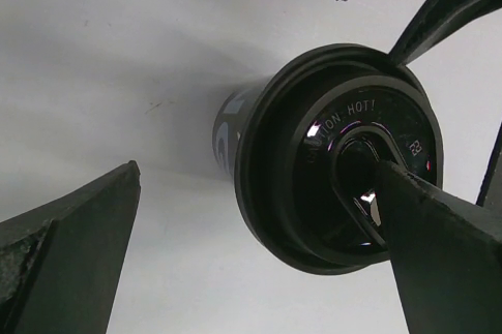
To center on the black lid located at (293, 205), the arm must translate right.
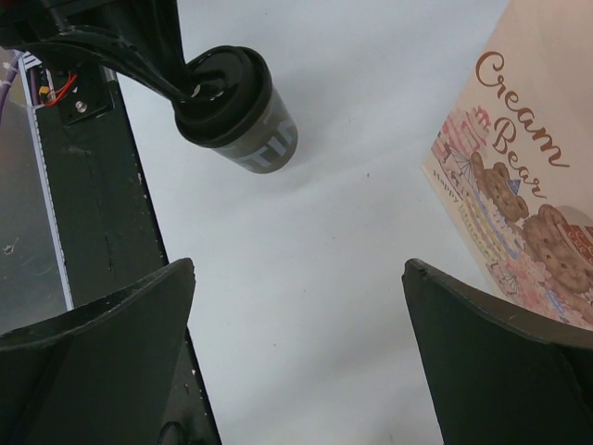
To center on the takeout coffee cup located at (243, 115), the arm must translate left.
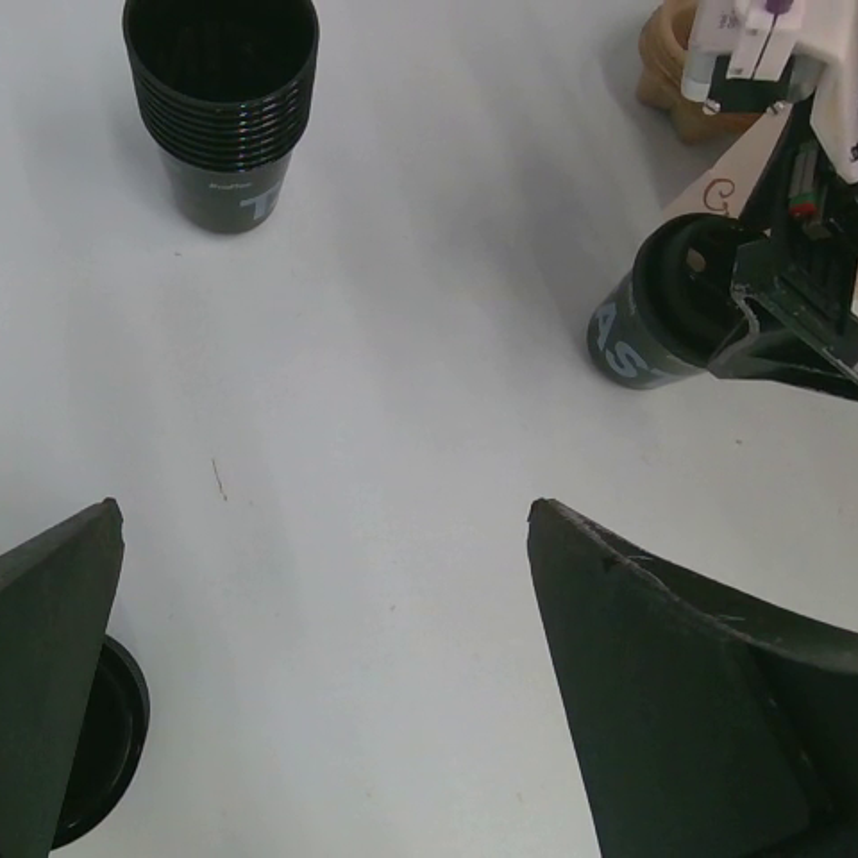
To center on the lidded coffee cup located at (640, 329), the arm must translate right.
